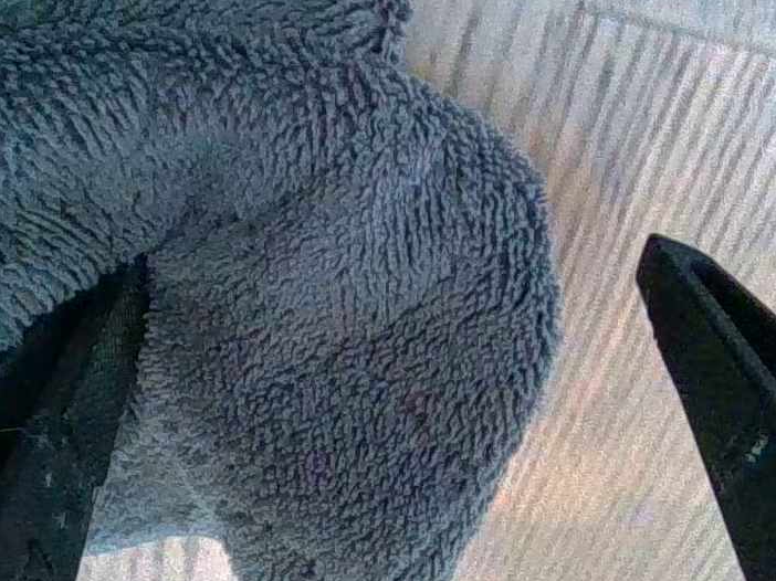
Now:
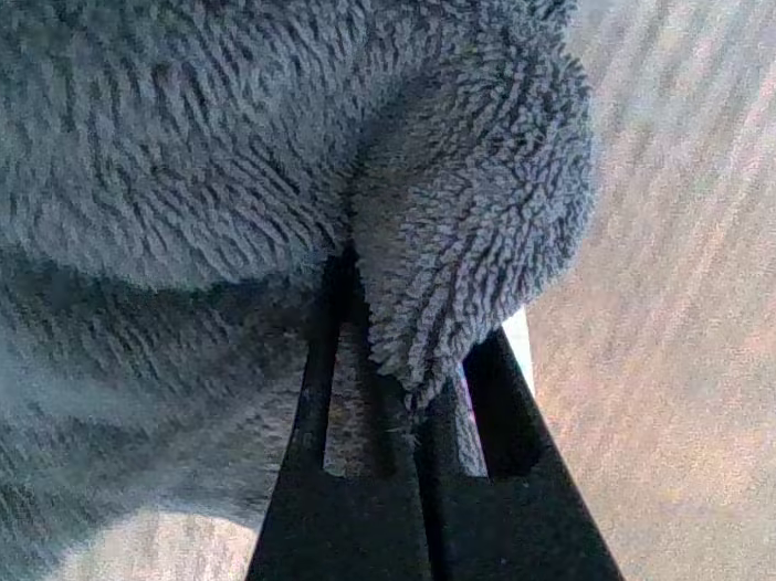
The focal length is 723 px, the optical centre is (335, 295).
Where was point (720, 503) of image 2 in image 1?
[576, 520]
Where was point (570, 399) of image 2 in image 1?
hidden
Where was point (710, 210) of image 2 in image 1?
hidden
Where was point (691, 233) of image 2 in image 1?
hidden
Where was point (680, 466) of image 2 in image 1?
[533, 489]
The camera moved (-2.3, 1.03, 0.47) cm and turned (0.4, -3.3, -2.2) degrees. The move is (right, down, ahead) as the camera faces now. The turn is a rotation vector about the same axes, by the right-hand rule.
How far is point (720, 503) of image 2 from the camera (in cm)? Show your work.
Same point in image 1: (576, 520)
Lens distortion: small
Without the rotation = (576, 520) rotated by (-0.4, 3.3, 2.2) degrees = (615, 540)
Shift in x = 615 − 720 = -105 px
Pixels from centre = 615 − 335 = 280 px
Depth = (focal length × move right − pixels from centre × move ahead) / shift = (723 × (-2.3) − 280 × 0.47) / (-105) = (-1662.9 − 131.6) / (-105) = -1794.5 / (-105) = 17.1 cm
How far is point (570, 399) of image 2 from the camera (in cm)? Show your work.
Same point in image 1: hidden, so can't triangulate
Depth ≈ 14.9 cm
